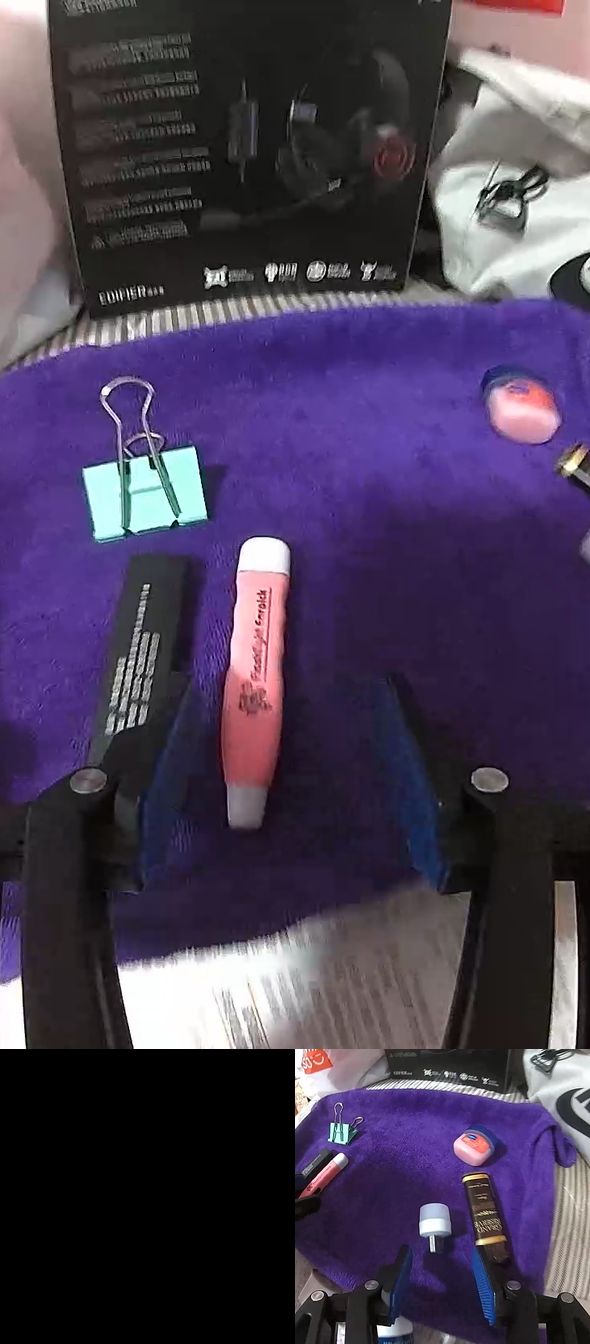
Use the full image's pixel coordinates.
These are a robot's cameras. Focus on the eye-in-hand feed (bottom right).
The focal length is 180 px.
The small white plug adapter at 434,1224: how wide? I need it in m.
about 0.023 meters
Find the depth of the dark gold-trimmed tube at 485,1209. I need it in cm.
about 13.9 centimeters
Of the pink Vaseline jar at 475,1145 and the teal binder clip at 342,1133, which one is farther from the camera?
the teal binder clip
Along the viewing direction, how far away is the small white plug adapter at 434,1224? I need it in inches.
about 5.0 inches
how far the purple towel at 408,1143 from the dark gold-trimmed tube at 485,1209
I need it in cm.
about 11.0 centimeters
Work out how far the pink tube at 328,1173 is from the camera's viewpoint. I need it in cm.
about 17.3 centimeters
